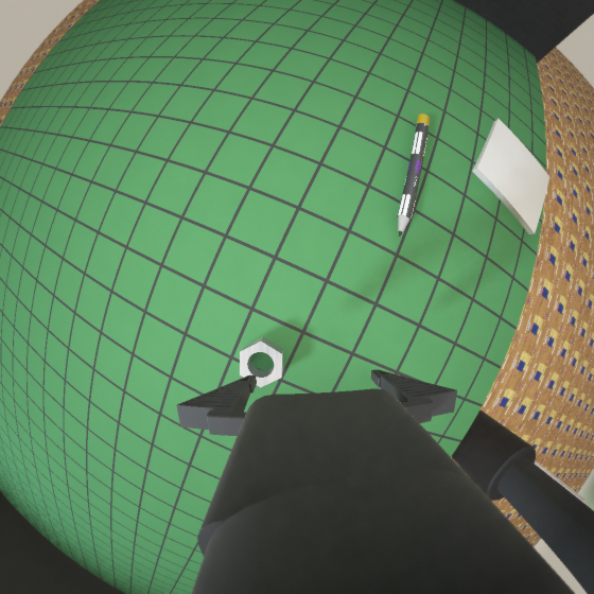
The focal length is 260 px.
<question>I want to know how far the tile @ (x=512, y=175) is from the marker @ (x=413, y=173).
[A] 8 cm [B] 14 cm</question>
<answer>B</answer>
<question>How far is the spot at pixel (x=69, y=391) from the nut @ (x=251, y=369)?
[A] 24 cm [B] 40 cm [C] 14 cm</question>
<answer>A</answer>
<question>How far does the camera sit from the marker @ (x=413, y=173)?
[A] 32 cm [B] 19 cm</question>
<answer>B</answer>
